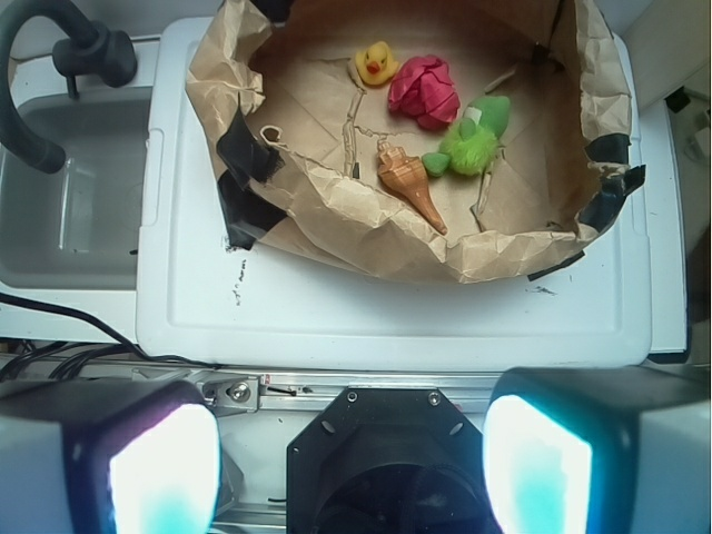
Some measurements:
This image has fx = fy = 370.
What depth does the camera see the surface at (366, 286) at? Answer in centimeters.
28.4 centimetres
how much farther is the surface at (357, 377) compared to the surface at (577, 35)
Answer in centimeters.
8.0 centimetres
Say whether the surface at (584, 68) sits closer to the lens than the surface at (429, 375) does.
yes
How long would a straight line from the surface at (357, 377) to the surface at (366, 286) be? Answer in centimeters.
7.0 centimetres
Which is nearer to us in this shot, the surface at (200, 157) or the surface at (599, 73)?
the surface at (599, 73)
Kindly provide the distance between the surface at (599, 73) and the surface at (584, 68). Answer in centimeters.
0.9 centimetres
